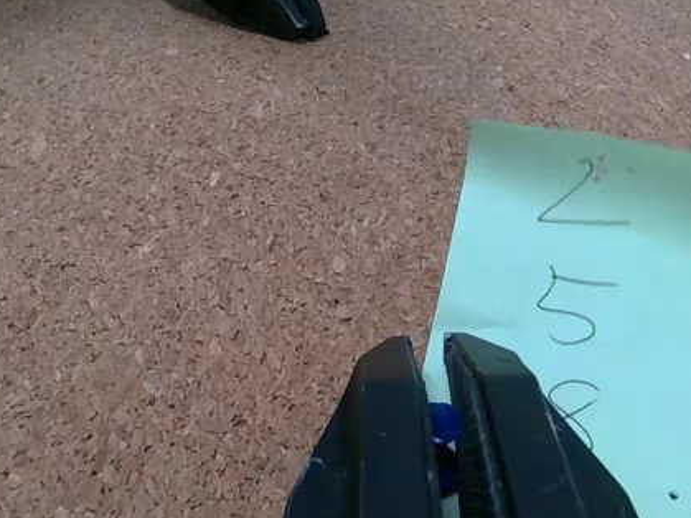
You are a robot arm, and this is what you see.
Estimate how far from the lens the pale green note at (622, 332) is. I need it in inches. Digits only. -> 4
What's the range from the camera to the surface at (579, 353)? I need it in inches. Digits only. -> 4
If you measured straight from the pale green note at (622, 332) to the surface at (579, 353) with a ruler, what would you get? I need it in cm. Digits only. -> 1
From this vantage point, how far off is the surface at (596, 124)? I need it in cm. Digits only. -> 16
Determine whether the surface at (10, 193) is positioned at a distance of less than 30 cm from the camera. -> yes
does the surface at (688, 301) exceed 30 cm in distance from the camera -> no
